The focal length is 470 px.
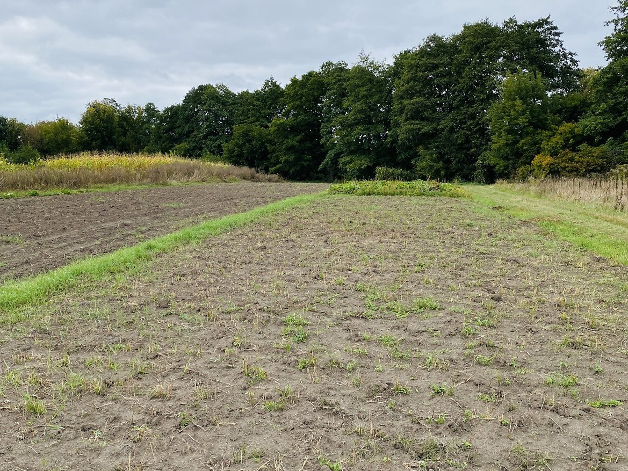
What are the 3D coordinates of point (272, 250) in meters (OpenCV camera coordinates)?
(-0.77, 0.27, 8.56)

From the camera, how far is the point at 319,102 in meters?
53.9

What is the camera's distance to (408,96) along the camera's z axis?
4250 cm

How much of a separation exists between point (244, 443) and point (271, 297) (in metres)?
2.97

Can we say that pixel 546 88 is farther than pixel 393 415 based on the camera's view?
Yes

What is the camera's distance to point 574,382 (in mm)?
3726

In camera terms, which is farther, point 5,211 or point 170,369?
point 5,211

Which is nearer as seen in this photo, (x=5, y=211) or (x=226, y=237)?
(x=226, y=237)

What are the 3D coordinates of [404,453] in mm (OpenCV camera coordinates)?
(512, 1244, 2792)

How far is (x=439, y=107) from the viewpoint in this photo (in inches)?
1680

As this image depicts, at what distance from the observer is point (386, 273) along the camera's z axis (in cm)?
695

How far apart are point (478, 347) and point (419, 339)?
20.2 inches

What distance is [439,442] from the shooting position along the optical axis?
290cm

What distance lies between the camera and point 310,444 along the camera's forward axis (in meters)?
2.85

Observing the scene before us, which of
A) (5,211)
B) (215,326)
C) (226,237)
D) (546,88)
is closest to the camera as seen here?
(215,326)

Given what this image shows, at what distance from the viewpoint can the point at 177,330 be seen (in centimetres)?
465

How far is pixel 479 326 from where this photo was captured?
16.0ft

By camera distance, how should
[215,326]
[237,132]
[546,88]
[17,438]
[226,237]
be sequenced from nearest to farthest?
1. [17,438]
2. [215,326]
3. [226,237]
4. [546,88]
5. [237,132]

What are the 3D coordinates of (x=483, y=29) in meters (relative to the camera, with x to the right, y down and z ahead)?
(13.74, -16.84, 39.07)

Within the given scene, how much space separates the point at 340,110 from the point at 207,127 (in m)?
19.7

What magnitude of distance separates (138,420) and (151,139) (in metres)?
63.4

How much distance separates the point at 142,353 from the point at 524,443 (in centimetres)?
299

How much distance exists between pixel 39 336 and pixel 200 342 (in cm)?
156
